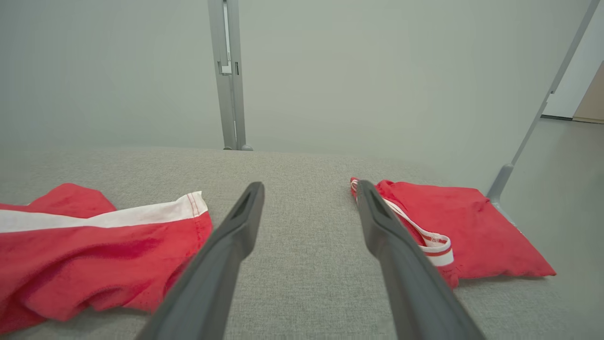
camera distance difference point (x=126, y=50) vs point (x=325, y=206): 32.3cm
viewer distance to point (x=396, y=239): 7.4cm
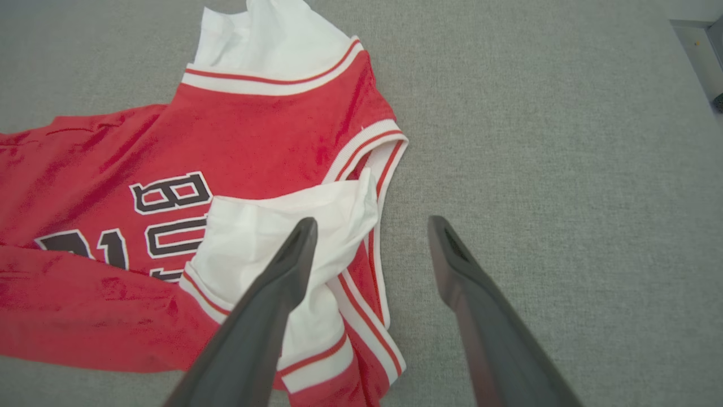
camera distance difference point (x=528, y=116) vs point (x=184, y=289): 3.4cm
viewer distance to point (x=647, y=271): 16.8cm
